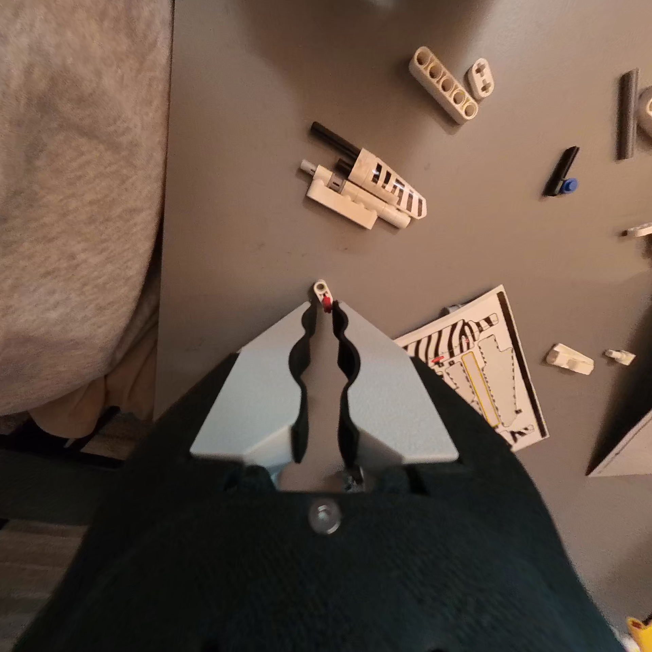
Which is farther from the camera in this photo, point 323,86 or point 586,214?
point 586,214

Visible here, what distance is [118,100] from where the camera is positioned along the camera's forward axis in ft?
0.386

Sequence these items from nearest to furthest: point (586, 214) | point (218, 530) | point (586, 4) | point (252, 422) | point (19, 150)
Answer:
point (218, 530) → point (252, 422) → point (19, 150) → point (586, 4) → point (586, 214)

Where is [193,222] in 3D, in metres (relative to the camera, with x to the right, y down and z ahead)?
(-0.073, -0.057, 0.151)

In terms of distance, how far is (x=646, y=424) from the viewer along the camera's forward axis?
0.201 m

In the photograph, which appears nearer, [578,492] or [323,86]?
[323,86]

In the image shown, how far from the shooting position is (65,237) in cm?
13.0

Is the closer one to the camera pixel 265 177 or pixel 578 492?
pixel 265 177

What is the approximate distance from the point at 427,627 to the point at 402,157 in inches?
6.73

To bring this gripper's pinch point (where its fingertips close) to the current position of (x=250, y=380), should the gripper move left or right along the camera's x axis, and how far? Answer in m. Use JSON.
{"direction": "left", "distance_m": 0.023}

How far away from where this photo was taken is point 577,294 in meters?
0.178

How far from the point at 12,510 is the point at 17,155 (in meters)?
0.378

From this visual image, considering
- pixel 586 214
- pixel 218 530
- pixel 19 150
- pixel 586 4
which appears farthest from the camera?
pixel 586 214

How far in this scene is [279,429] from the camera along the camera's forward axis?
0.069m

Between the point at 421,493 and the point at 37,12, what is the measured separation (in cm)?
18.8

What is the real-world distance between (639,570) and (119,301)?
0.554 metres

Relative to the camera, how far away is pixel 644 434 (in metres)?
0.208

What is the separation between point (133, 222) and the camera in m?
0.144

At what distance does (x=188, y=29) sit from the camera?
12.2 centimetres

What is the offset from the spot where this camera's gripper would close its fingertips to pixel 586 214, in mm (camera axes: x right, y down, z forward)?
(153, -51, 7)

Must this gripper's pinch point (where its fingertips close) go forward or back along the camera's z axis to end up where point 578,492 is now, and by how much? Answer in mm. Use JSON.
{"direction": "forward", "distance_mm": 94}

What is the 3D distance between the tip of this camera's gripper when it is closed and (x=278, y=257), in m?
0.039

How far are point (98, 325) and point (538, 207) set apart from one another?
260mm

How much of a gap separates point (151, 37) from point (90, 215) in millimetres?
82

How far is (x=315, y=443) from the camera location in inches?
8.32

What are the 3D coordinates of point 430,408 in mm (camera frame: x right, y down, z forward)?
(29, 23, 75)

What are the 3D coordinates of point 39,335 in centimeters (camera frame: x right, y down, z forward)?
(-14.4, 0.5, 13.7)
